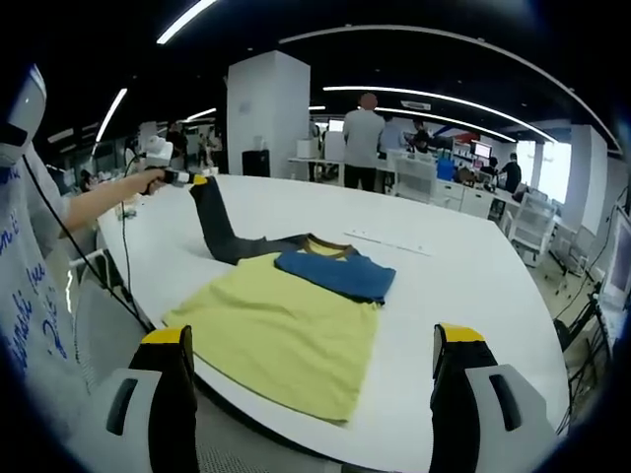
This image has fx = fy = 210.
viewer distance to point (435, 276)	46.6 centimeters
far object point (263, 86) vs the white table located at (463, 266)	point (263, 86)
camera depth of the garment located at (280, 330)	33.0 centimeters
the dark grey sleeve located at (222, 232) camera distance	53.2 centimeters
point (357, 369) depth value	26.1 centimeters
front-most of point (239, 102), point (474, 266)	point (474, 266)
depth at point (472, 300)	37.1 centimeters
dist the white table located at (463, 266) to the dark grey sleeve located at (222, 232)	70.4 centimeters
